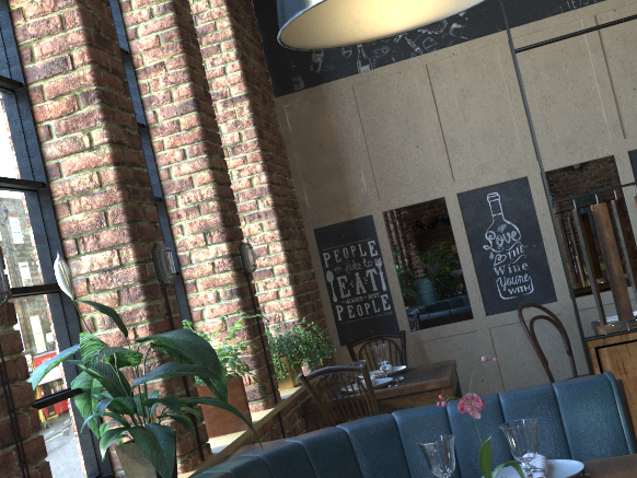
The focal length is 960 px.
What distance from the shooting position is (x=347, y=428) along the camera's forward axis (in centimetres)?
329

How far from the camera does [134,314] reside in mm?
3061

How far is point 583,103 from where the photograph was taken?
236 inches

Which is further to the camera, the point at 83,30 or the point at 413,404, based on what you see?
the point at 413,404

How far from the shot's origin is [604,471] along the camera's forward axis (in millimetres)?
2690

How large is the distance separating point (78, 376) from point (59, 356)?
0.97 ft

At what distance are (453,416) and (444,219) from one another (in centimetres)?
294

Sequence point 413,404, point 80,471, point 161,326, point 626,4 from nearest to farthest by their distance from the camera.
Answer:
point 80,471
point 161,326
point 413,404
point 626,4

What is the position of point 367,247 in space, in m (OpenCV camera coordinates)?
(0.30, 0.06, 6.19)

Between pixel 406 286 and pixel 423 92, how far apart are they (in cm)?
119

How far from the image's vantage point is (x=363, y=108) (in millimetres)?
6199

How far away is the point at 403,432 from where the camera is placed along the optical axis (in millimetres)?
3284

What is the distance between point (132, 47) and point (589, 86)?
9.53 ft

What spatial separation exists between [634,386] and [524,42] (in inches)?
99.8

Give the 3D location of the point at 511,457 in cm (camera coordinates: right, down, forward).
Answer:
(61, 70, 321)

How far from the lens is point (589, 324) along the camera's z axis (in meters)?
5.98

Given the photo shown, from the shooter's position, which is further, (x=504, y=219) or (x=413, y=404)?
(x=504, y=219)

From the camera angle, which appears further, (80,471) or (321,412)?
(321,412)

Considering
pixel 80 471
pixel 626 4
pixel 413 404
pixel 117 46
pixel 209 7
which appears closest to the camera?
pixel 80 471

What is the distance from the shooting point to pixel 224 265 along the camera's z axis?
4.26 metres

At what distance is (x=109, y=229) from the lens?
308 centimetres

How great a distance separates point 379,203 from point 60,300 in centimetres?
335

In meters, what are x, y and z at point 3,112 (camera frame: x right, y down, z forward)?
(-1.01, -0.41, 3.00)
